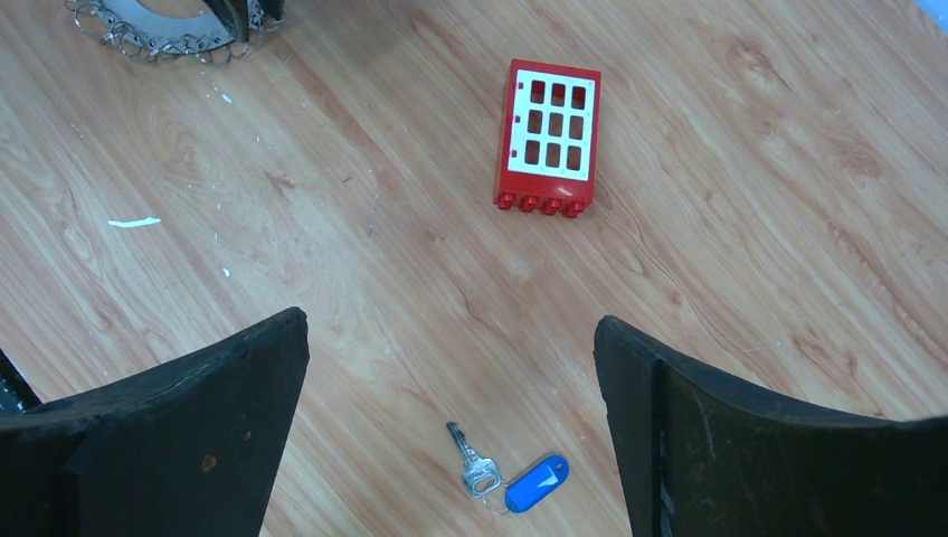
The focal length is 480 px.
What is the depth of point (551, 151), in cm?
32.2
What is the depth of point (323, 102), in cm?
34.6
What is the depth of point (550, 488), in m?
0.32
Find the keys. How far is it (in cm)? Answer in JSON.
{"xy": [483, 472], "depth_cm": 31.7}
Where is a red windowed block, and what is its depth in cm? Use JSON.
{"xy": [548, 134], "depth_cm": 32.1}
